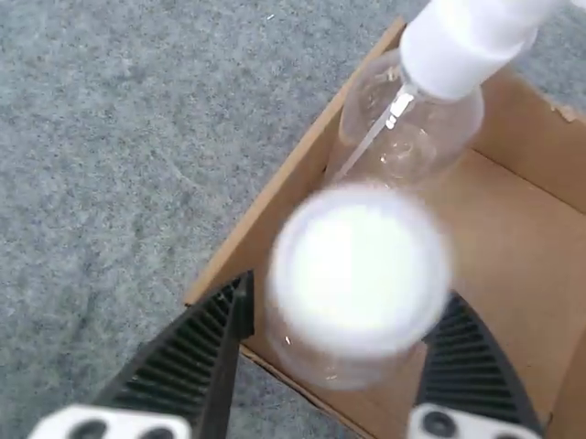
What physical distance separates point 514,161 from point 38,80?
251 millimetres

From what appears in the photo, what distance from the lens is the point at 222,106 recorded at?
0.224 meters

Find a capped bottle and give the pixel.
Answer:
[357,269]

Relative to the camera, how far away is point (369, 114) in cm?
13.0

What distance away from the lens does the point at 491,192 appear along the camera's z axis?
215 mm

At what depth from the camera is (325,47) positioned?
0.810 feet

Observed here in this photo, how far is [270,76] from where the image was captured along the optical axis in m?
0.235

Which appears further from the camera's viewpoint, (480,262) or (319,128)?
(480,262)

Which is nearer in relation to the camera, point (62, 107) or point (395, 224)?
point (395, 224)

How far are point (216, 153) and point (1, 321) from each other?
0.392 feet

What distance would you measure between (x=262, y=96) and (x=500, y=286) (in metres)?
0.157

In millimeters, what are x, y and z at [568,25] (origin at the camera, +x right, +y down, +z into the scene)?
(174, -128, 269)

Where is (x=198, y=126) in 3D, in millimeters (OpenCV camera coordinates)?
(-55, -49, 218)

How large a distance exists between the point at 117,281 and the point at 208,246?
4.2cm

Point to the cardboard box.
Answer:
(522, 210)

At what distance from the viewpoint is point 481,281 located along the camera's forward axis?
0.197m

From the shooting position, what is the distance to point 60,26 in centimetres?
23.5

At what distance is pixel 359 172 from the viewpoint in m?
0.153

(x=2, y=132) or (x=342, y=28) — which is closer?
(x=2, y=132)
